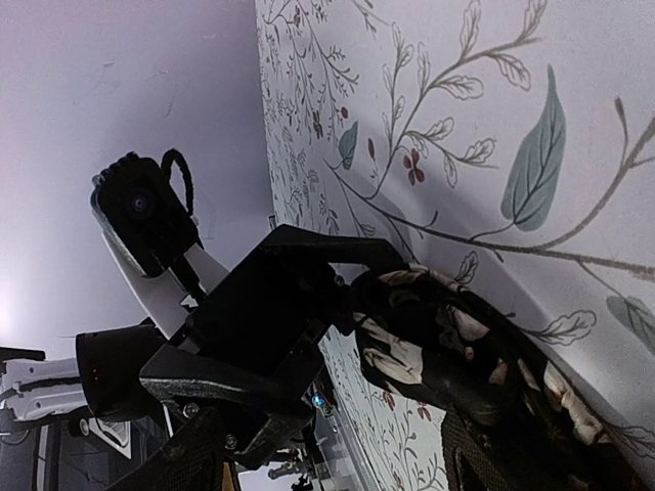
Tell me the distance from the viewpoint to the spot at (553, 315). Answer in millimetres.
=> 64 mm
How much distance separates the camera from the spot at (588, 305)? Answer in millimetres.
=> 54 mm
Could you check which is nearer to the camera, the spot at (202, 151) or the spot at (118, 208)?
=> the spot at (118, 208)
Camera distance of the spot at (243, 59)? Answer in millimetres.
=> 419 mm
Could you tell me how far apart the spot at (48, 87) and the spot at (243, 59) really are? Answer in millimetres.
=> 282 mm
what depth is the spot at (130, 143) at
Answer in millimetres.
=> 434 mm
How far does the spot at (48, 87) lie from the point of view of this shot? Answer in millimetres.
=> 337 mm
